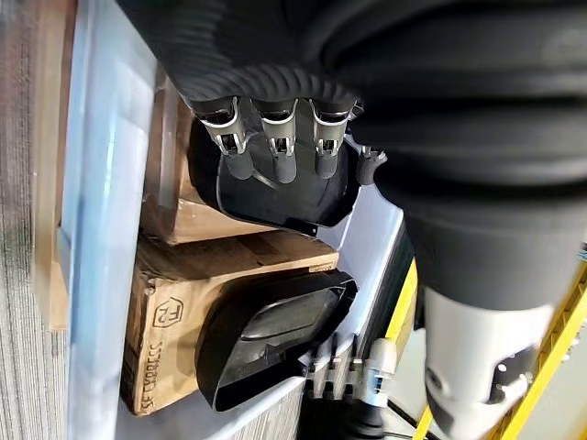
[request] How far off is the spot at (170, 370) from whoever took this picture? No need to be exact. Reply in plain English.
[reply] The spot at (170, 370) has a depth from the camera of 30 cm.
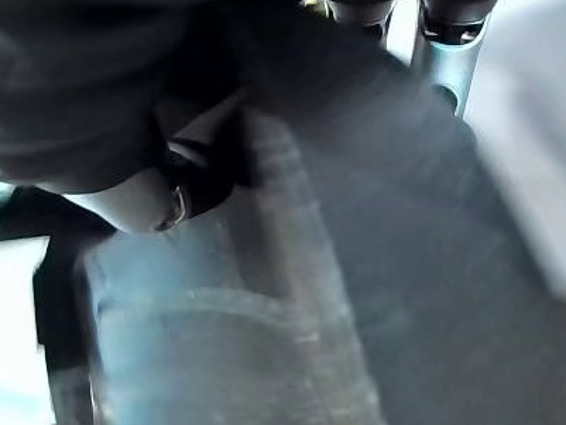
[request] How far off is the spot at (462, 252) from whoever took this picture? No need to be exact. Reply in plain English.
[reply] The spot at (462, 252) has a depth from the camera of 11 cm.
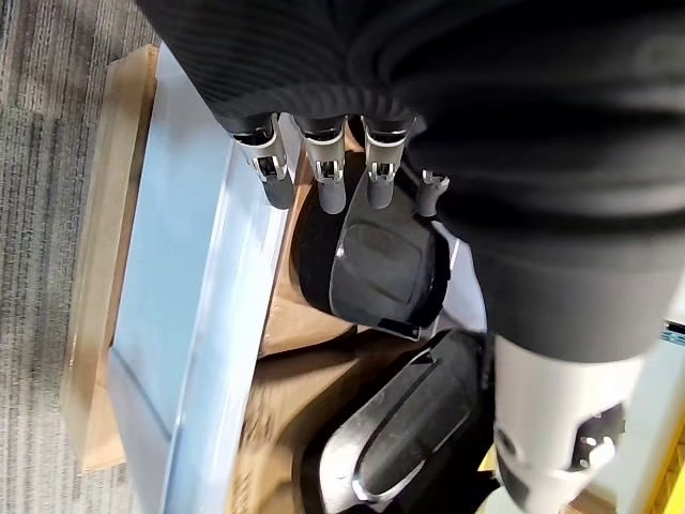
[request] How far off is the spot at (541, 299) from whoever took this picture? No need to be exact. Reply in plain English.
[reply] The spot at (541, 299) has a depth from the camera of 6 cm.
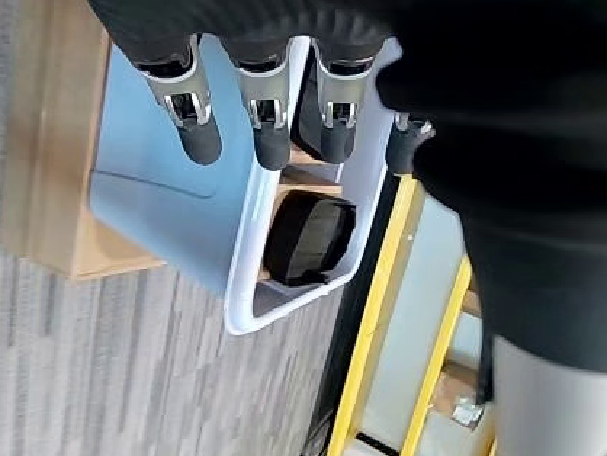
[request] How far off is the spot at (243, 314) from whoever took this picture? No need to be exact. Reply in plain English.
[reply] The spot at (243, 314) has a depth from the camera of 44 cm.
